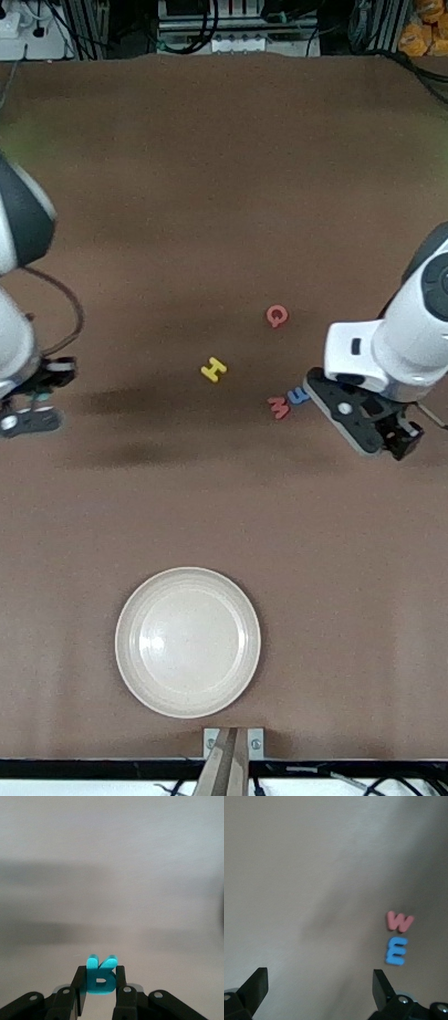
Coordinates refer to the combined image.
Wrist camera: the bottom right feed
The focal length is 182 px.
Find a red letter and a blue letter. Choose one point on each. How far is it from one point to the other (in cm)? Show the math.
Red letter: pixel (398, 921), depth ≈ 24.5 cm
Blue letter: pixel (396, 952), depth ≈ 24.5 cm
Difference across the image ≈ 4.1 cm
Depth difference = 24.5 - 24.5 = 0.0 cm
Straight-line distance = sqrt(difference across the image^2 + depth difference^2) = sqrt(4.1^2 + 0.0^2) = 4.1 cm
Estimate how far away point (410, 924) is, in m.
0.252
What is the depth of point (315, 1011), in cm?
25.2
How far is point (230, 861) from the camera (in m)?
0.253
